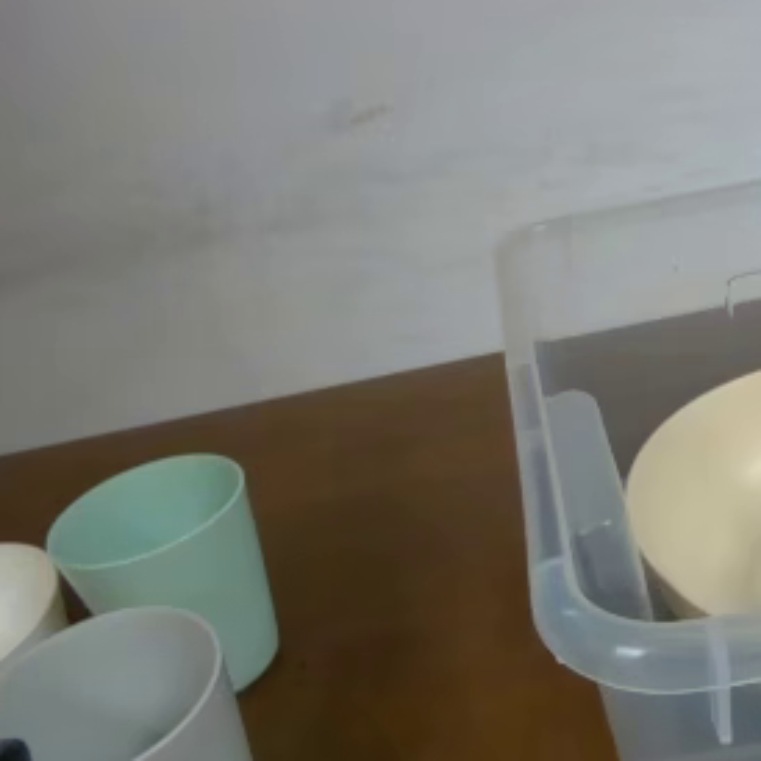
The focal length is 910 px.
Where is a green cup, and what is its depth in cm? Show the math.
Position in the image: (190, 570)
Edge pixels: (85, 600), (261, 559)
Size in the image = sqrt((261 - 85)**2 + (600 - 559)**2) = 181 px
Physical size ~ 6.5 cm
Distance from the camera = focal length * physical size / size in the image = 910 * 6.5 / 181 = 32.7 cm
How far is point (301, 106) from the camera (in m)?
0.542
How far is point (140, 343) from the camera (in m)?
0.601
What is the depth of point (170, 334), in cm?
60.1
